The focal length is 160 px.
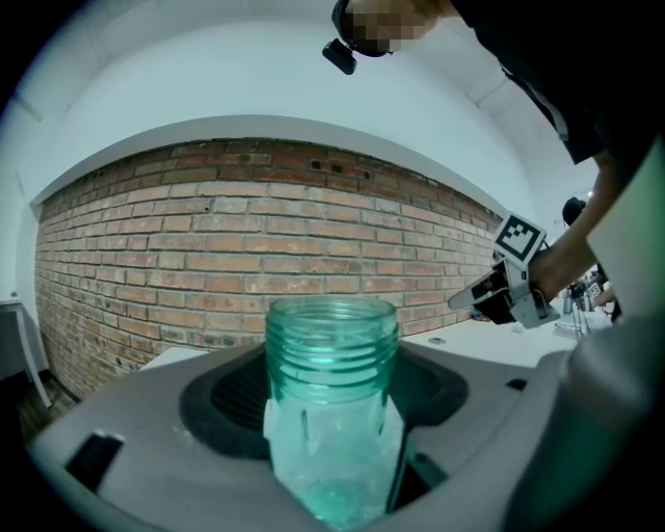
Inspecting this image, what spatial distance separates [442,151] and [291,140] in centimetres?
59.8

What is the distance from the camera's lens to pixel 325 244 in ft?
1.596

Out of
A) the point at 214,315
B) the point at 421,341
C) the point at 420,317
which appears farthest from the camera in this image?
the point at 420,317

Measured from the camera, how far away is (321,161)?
49.4 cm

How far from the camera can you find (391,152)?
1.509 feet

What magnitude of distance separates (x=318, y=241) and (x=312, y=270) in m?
0.093

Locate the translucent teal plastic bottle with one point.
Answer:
[333,400]

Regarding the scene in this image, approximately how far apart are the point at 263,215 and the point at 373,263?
1.276ft

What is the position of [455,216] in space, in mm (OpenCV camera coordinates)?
(640, -253, 664)

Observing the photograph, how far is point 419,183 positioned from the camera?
1.985 ft

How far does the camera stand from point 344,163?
0.516 metres

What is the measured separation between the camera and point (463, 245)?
67.1 cm

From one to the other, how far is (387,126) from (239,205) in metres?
0.549

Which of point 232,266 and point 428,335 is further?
point 428,335

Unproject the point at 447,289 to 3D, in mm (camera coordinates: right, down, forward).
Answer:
(534, 110, 622)

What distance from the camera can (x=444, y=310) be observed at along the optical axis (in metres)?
0.613

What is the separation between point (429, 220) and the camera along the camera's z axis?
0.609 metres

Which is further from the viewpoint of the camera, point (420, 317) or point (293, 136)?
point (420, 317)
